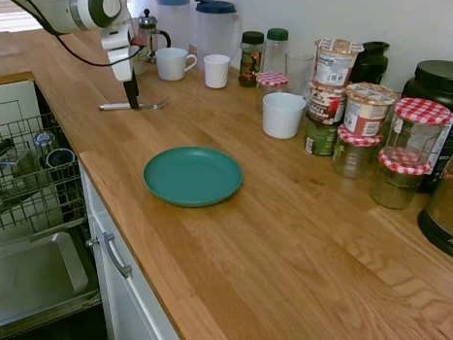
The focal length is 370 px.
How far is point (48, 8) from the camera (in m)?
0.808
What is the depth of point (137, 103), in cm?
99.0
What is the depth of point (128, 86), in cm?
95.4
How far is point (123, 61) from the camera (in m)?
0.879
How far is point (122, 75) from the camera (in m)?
0.893
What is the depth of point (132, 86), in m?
0.955
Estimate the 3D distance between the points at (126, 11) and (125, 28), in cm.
4.4
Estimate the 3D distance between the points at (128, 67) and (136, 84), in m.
0.169
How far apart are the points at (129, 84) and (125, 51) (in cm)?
9.6
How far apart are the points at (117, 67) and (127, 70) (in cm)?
2.4
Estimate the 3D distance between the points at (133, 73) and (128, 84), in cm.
10.1
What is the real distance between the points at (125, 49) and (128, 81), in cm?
9.0
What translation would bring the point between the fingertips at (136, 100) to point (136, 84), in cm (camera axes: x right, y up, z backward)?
-0.2, 4.9, -1.6
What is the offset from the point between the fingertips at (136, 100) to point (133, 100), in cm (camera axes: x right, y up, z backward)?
-0.1, -0.9, 5.6
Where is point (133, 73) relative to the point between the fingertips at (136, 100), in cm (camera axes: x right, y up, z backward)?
-0.8, 7.5, 0.2
